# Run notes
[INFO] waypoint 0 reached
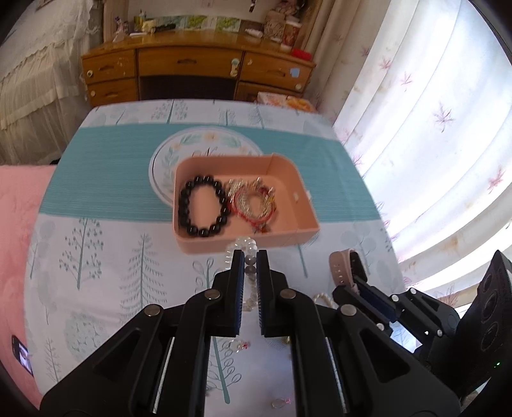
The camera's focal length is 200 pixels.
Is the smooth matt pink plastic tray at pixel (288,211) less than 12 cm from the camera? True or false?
False
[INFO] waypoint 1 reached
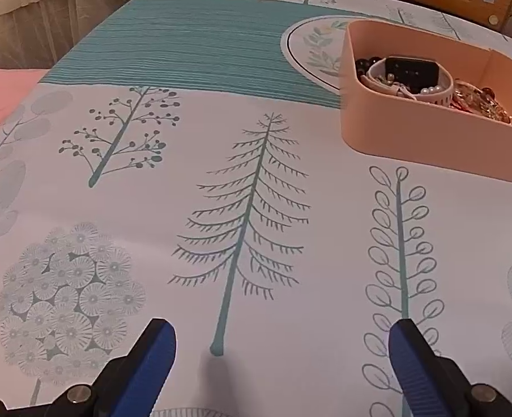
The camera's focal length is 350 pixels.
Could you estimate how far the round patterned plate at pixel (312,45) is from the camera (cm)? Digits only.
30.9
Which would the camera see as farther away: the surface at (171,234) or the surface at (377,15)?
surface at (377,15)
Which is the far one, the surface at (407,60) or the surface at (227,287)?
surface at (407,60)
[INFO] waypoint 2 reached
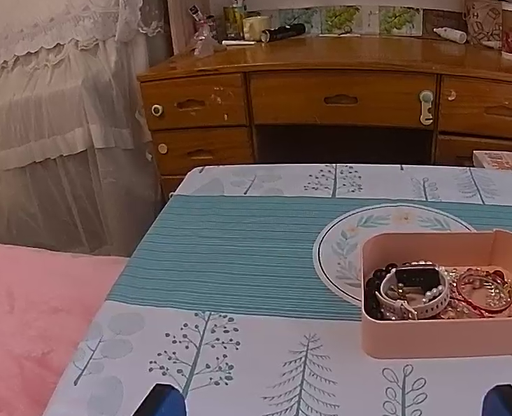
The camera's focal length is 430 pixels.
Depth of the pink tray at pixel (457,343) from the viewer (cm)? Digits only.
31.7
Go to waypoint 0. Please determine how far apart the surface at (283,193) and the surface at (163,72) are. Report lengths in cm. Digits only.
85.2
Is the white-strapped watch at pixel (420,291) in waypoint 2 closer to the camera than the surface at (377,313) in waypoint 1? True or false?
False
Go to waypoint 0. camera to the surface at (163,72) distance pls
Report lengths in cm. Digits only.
71.3
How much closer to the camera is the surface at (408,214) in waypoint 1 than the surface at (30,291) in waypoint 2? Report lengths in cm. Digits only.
53.4
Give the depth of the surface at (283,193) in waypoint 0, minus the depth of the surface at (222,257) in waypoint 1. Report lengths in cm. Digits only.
14.7
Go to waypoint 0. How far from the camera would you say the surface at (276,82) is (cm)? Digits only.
83.0
